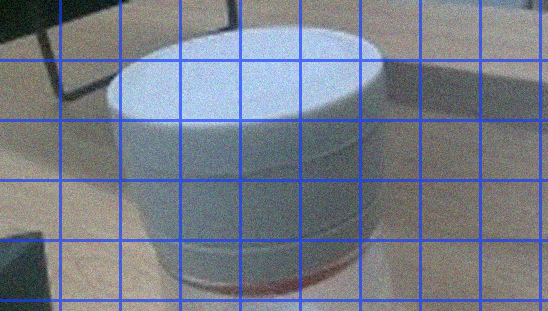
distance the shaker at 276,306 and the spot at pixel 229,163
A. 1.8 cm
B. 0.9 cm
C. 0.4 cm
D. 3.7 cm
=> D
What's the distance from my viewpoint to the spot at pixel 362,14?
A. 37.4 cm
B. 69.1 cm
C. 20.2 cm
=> B
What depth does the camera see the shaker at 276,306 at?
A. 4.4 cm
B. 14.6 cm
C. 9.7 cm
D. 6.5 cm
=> B
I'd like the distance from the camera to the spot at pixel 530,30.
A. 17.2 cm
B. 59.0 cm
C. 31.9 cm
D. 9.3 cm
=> B
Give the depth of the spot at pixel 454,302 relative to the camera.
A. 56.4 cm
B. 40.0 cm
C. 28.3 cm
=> C
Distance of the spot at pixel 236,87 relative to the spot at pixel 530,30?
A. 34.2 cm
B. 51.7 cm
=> B
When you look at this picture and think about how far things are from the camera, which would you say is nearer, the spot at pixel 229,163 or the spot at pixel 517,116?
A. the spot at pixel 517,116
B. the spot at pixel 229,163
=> B
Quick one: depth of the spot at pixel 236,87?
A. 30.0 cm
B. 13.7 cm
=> B
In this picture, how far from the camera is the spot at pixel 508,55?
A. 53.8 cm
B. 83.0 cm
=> A
